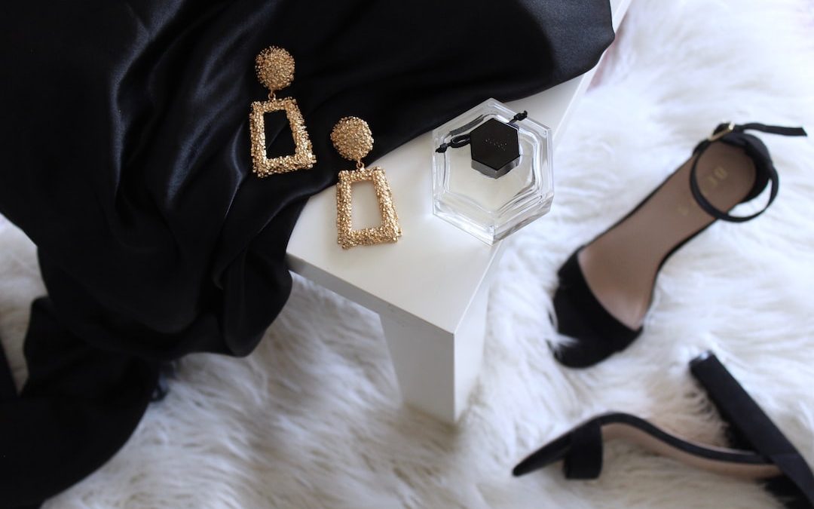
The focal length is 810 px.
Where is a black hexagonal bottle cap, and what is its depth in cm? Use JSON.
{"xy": [495, 148], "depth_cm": 41.1}
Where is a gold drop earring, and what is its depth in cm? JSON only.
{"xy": [355, 151], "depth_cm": 42.9}
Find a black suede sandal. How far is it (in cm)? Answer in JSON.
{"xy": [653, 238], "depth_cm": 61.7}
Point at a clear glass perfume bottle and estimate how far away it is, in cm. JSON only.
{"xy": [492, 172], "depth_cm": 41.3}
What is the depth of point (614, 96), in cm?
67.6
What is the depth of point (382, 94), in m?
0.443
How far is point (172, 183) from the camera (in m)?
0.412
